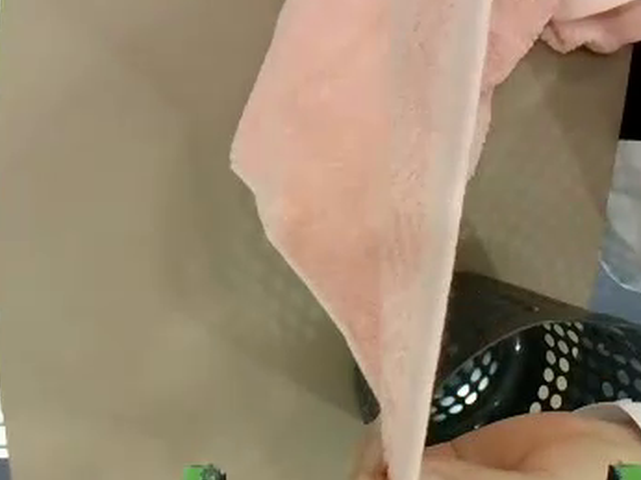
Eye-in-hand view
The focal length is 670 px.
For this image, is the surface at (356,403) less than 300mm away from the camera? no
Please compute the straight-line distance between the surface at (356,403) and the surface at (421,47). roughly 481mm
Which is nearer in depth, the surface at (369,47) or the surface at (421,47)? the surface at (421,47)
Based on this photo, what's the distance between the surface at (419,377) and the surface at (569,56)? roughly 509mm
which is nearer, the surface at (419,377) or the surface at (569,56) the surface at (419,377)
